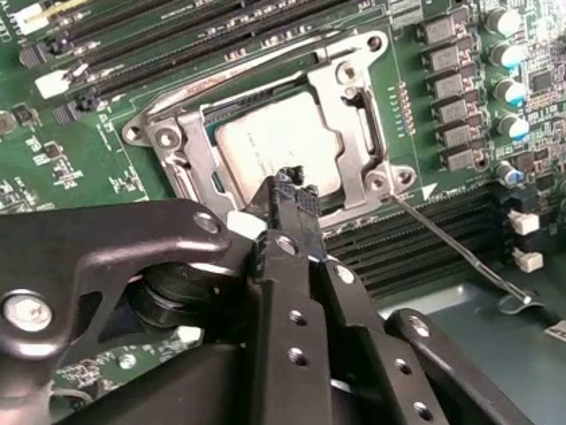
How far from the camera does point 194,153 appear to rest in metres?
0.199

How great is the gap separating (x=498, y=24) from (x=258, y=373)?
0.541 ft

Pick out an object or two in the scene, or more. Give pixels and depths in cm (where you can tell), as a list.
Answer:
- thin wire locking lever [457,246]
- cpu cover [360,135]: 20.3 cm

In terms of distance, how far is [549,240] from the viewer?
0.812ft

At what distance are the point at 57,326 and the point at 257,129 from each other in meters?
0.136

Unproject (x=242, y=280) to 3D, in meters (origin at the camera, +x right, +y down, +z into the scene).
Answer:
(-0.009, 0.015, 0.115)

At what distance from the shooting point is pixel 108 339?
0.105 m

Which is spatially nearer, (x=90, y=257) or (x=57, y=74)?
(x=90, y=257)

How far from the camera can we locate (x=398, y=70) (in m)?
0.203

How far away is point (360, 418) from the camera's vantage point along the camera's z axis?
0.088 metres

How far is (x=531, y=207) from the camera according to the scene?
8.57 inches

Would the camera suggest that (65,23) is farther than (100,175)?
No

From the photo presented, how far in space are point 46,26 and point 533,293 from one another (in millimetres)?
219

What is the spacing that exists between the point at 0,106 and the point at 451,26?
0.164 m

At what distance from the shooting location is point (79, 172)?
205 mm

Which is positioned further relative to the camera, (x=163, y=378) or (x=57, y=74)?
(x=57, y=74)

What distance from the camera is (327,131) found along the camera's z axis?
0.202 metres

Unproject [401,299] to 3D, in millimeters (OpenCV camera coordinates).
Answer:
(55, 41, 252)
